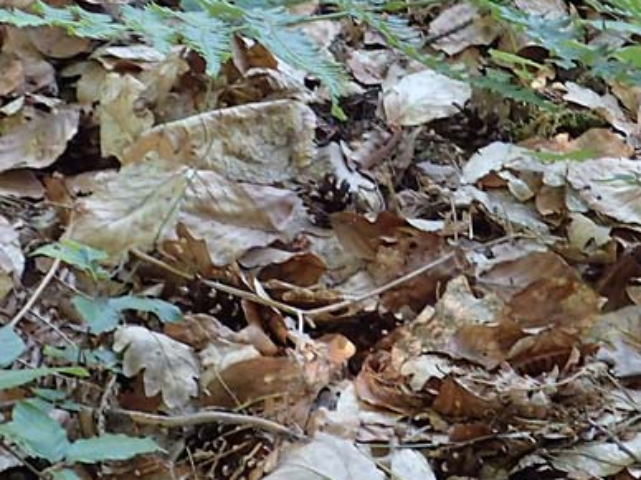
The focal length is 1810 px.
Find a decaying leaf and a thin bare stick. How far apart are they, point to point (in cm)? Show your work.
Decaying leaf: pixel (159, 363), depth ~ 117.7 cm
Thin bare stick: pixel (293, 309), depth ~ 125.0 cm
Difference in the image plane ~ 8.4 cm
Depth difference = 125.0 - 117.7 = 7.3 cm
Straight-line distance = sqrt(difference in the image plane**2 + depth difference**2) = sqrt(8.4**2 + 7.3**2) = 11.1 cm
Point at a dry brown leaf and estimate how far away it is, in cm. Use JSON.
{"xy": [187, 203], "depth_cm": 130.9}
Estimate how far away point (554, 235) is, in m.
1.361
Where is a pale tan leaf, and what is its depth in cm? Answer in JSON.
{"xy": [238, 141], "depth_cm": 139.3}
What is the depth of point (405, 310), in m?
1.279
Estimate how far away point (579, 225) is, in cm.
135.3
